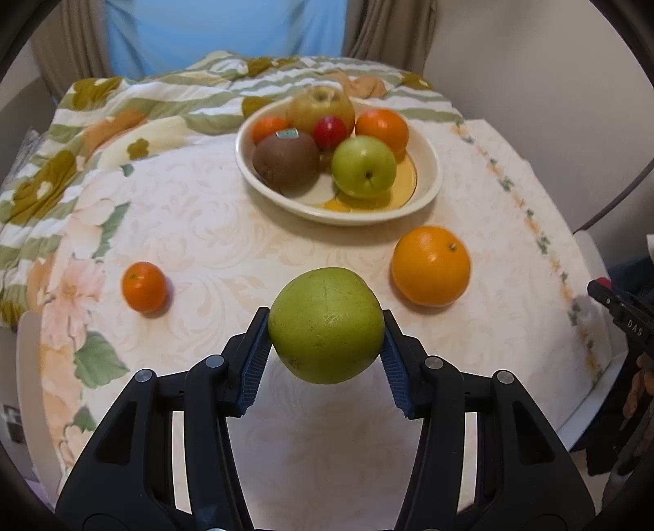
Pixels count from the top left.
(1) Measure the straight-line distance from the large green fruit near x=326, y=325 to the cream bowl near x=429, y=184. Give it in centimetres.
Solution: 18.0
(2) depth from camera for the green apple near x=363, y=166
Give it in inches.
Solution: 7.2
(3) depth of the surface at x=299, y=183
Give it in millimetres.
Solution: 204
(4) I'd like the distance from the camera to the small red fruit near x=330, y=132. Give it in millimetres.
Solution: 196
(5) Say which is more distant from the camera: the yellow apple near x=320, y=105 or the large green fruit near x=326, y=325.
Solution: yellow apple
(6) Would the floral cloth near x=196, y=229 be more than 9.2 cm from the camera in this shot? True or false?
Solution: True.
